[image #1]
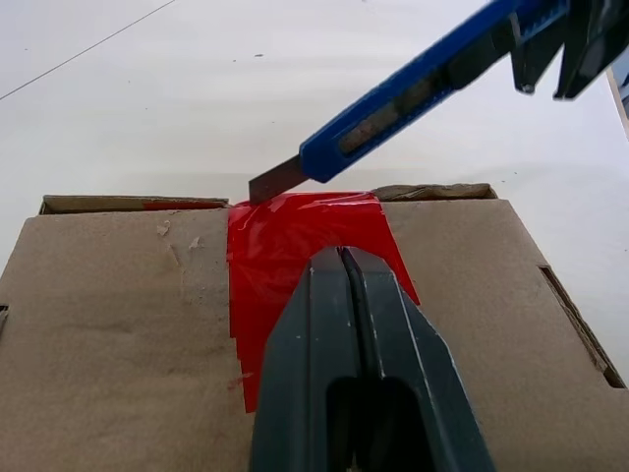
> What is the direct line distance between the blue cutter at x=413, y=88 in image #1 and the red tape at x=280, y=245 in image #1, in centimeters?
5.6
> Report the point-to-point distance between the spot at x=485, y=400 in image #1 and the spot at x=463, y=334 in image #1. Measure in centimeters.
1.6
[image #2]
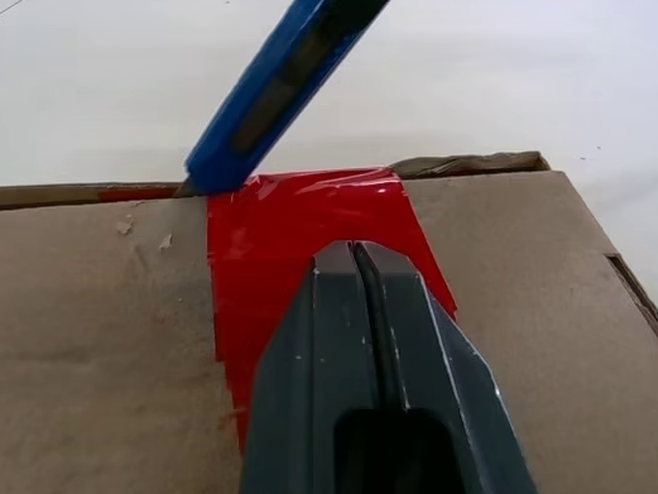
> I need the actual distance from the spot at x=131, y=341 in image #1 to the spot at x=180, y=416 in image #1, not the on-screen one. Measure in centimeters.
2.3
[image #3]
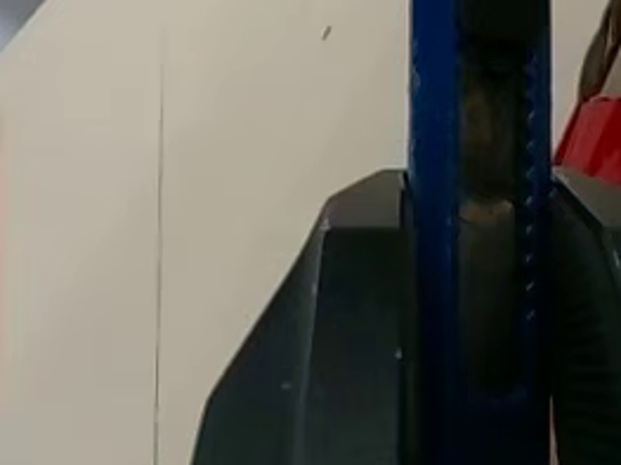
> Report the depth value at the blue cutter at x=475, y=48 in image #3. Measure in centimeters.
8.7
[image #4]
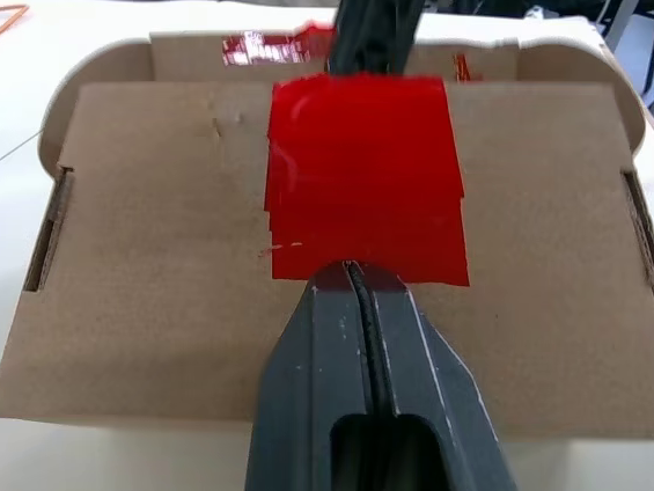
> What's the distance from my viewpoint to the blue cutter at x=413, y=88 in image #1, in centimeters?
10.4
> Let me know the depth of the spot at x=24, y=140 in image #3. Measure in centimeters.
61.8
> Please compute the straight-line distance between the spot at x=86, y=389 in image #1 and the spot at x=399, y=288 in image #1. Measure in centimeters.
7.1
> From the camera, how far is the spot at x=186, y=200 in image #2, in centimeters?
11.0
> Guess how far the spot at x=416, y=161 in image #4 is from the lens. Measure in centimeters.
11.4
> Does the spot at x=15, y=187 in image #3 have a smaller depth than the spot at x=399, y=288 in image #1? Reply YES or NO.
NO
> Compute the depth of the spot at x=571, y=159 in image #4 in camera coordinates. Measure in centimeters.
11.9
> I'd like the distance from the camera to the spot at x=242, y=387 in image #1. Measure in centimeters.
8.4
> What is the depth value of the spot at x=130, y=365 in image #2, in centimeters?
9.0
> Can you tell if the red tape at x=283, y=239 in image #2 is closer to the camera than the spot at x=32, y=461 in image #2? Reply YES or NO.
NO
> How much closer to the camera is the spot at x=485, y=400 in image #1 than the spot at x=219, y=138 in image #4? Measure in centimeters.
3.5
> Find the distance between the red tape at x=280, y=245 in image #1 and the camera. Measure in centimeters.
10.7
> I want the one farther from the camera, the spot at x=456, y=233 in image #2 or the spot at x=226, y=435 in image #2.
spot at x=456, y=233 in image #2
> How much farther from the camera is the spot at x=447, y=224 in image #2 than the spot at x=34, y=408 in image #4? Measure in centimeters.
2.5
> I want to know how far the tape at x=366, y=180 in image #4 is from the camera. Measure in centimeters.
11.1
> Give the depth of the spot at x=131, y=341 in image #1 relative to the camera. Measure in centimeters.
9.1
